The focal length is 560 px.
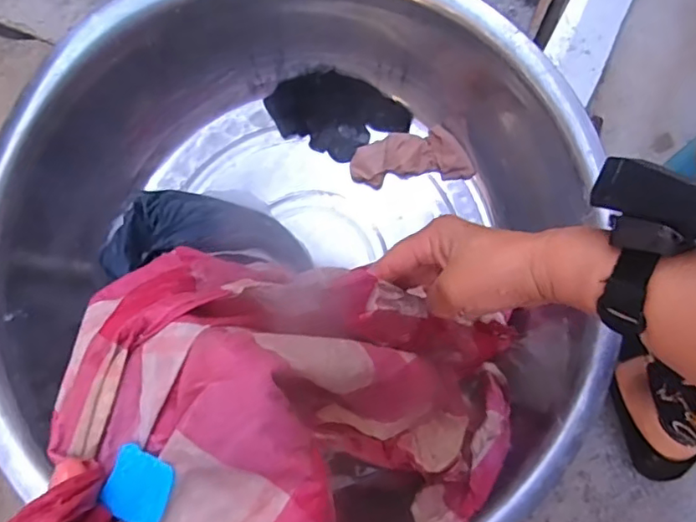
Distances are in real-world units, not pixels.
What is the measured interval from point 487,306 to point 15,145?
0.535 meters

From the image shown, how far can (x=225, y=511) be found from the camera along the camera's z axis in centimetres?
24.1

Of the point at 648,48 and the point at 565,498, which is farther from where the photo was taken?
the point at 648,48

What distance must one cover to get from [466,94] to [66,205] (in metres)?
0.495

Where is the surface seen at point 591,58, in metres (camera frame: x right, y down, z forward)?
(0.335, -0.278, 0.743)

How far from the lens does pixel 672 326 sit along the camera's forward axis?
28.3cm

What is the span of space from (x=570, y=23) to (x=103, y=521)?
31.25 inches

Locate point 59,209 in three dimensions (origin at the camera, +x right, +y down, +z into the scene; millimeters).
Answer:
(-333, -61, 673)

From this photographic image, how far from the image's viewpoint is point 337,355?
0.953ft

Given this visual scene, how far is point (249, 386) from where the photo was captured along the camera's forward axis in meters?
0.235

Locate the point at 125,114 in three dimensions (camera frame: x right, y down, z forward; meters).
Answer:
(-0.269, -0.179, 0.695)

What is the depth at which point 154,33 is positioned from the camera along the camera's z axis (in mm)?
646

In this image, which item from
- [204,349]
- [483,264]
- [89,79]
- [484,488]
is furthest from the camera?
[89,79]

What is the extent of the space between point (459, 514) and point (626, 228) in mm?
340

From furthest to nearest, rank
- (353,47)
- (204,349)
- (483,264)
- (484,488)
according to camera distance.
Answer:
1. (353,47)
2. (484,488)
3. (483,264)
4. (204,349)

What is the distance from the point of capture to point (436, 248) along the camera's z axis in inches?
14.61

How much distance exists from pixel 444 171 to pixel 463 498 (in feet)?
1.304

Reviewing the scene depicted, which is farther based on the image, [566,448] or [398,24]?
[398,24]

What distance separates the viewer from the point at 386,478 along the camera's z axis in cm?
73.5

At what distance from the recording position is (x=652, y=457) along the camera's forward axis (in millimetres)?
623

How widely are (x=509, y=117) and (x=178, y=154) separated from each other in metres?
0.429

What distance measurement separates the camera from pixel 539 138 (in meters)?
0.621

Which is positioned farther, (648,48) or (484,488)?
(648,48)
